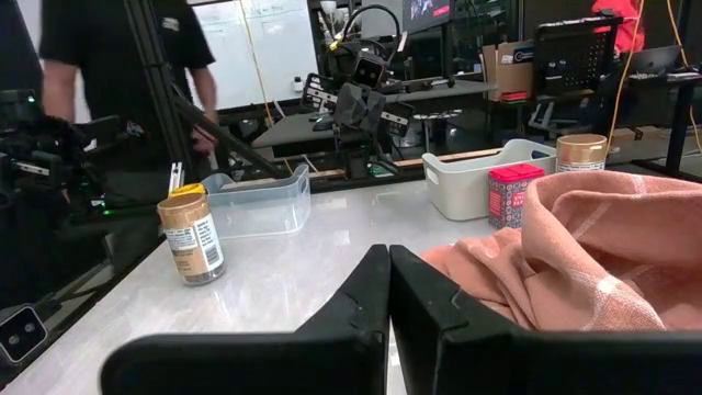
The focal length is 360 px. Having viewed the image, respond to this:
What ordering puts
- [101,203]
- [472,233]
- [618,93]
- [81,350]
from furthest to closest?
[618,93]
[101,203]
[472,233]
[81,350]

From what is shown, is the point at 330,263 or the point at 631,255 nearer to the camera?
the point at 631,255

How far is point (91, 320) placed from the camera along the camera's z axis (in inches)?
16.68

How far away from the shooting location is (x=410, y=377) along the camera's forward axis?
3.13 inches

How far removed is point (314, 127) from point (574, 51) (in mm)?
1940

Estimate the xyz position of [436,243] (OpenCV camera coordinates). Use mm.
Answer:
(108, 62, 501)

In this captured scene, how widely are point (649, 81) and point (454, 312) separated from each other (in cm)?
326.6

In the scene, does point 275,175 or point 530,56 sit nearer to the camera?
point 275,175

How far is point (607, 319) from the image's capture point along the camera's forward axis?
183mm

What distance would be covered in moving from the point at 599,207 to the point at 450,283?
9.84 inches

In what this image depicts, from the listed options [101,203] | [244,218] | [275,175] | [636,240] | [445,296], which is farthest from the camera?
[101,203]

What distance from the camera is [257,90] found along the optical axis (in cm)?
365.5

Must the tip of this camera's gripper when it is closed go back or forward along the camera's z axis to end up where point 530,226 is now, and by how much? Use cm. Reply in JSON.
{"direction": "forward", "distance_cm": 16.7}

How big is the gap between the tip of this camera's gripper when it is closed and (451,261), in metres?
0.272

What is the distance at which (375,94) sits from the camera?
0.553 metres

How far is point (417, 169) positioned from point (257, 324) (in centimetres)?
53.7

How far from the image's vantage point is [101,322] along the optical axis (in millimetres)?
418

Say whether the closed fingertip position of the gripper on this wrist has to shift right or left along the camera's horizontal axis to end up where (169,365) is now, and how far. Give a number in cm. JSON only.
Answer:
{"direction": "left", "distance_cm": 3.0}

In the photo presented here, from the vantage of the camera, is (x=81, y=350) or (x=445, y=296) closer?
(x=445, y=296)

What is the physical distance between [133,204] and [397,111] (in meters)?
0.648

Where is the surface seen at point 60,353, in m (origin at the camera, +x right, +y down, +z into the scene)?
(-0.317, 0.165, 0.374)

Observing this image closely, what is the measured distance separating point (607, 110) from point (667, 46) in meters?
0.709

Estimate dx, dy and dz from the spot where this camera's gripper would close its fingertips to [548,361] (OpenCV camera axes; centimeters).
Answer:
(0.8, -0.2, -7.4)

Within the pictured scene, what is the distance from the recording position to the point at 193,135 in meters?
0.779

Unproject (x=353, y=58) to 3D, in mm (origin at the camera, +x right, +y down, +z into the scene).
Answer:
(-9, -242, 614)

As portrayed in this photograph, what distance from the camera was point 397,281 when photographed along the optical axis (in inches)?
3.35

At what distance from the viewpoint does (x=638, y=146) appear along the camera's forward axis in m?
3.593
